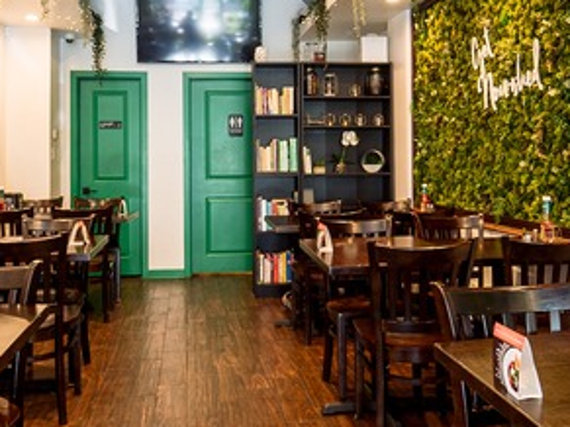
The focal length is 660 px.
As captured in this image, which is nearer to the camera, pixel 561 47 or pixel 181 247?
pixel 561 47

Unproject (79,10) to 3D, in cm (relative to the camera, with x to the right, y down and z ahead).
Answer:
(-209, -207, 654)

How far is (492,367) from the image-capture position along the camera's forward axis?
1.71 meters

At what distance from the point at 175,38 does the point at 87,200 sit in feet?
6.87

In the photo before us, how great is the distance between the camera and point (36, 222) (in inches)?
178

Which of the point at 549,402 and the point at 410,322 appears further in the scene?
the point at 410,322

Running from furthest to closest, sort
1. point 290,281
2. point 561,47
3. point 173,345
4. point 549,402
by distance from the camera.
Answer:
point 290,281, point 173,345, point 561,47, point 549,402

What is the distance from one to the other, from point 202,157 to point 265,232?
145 centimetres

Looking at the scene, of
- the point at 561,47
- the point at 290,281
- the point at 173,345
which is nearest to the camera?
the point at 561,47

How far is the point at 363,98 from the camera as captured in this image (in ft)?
22.5

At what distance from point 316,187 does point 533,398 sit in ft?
18.7

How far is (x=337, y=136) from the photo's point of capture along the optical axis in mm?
7096

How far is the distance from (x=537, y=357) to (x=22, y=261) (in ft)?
8.07

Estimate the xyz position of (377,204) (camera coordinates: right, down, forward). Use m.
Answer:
(0.86, -0.10, 6.31)

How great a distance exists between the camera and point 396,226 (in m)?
5.34

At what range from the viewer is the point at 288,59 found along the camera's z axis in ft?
24.3

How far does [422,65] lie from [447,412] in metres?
3.54

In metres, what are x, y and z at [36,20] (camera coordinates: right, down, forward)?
(-2.51, -1.96, 6.49)

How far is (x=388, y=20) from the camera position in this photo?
6884 millimetres

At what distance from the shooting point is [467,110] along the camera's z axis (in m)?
5.22

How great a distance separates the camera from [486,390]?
1.59 metres

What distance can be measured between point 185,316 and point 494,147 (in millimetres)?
2900

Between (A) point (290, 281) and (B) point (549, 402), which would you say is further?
(A) point (290, 281)
